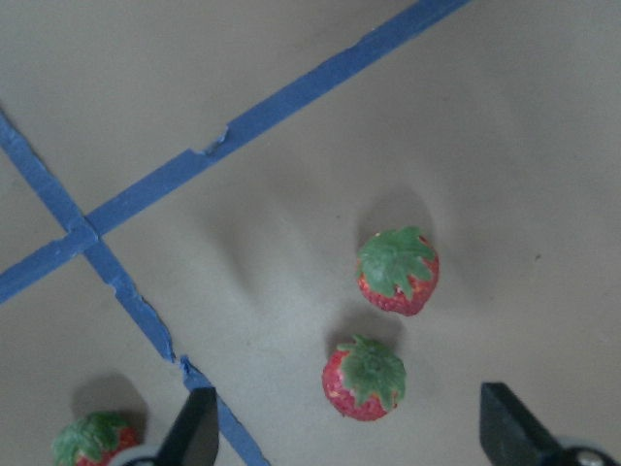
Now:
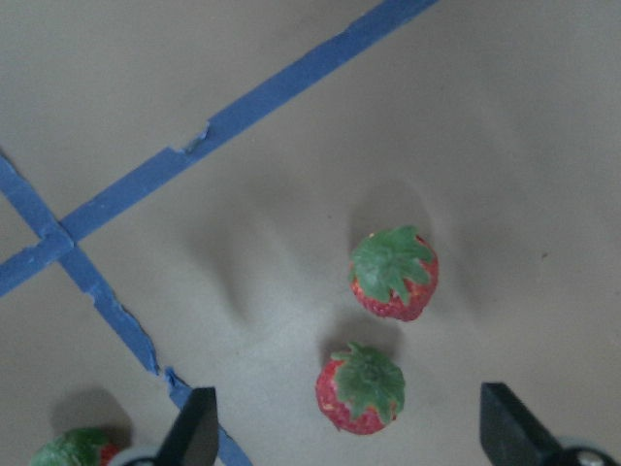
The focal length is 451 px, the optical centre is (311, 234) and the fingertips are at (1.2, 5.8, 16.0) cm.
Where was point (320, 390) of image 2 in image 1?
[327, 379]
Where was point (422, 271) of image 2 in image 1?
[425, 269]
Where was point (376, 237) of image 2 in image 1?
[383, 236]
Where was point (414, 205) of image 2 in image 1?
[418, 207]
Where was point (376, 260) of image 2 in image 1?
[383, 258]
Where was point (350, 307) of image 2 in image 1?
[356, 301]
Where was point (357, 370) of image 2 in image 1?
[362, 361]
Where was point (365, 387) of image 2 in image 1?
[369, 376]
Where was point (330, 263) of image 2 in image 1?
[338, 260]
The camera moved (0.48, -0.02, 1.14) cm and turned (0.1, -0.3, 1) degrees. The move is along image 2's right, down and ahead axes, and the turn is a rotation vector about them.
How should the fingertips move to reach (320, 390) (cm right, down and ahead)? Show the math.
In image 1: (327, 379)
Lens distortion: small
Corrected for the turn = (327, 379) rotated by (-0.1, 0.3, -1) degrees = (332, 380)
Shift in x = 332 - 320 = 12 px
Pixels from centre = 332 - 311 = 21 px
Depth = (focal length * move right - pixels from centre * move ahead) / shift = (451 * 0.48 - 21 * 1.14) / 12 = (216.48 - 23.94) / 12 = 192.54 / 12 = 16.0 cm
Right of the camera = (x - centre x) * depth / focal length = (320 - 311) * 16.0 / 451 = 0.3 cm
Down from the camera = (y - centre y) * depth / focal length = (390 - 234) * 16.0 / 451 = 5.5 cm
Offset = (right, down, depth) - fingertips = (0.3, 5.5, 16.0) - (1.2, 5.8, 16.0) = (-0.9, -0.3, 0.0) cm
Between the fingers? yes
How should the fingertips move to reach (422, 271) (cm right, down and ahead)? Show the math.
In image 1: (425, 269)
Lens distortion: small
Corrected for the turn = (425, 269) rotated by (-0.1, 0.3, -1) degrees = (428, 268)
Shift in x = 428 - 422 = 6 px, too small to triangulate
Estimated depth: about 14.8 cm
Right of the camera = (x - centre x) * depth / focal length = (422 - 311) * 14.8 / 451 = 3.6 cm
Down from the camera = (y - centre y) * depth / focal length = (271 - 234) * 14.8 / 451 = 1.2 cm
Offset = (right, down, depth) - fingertips = (3.6, 1.2, 14.8) - (1.2, 5.8, 16.0) = (2.4, -4.6, -1.2) cm
Between the fingers? no
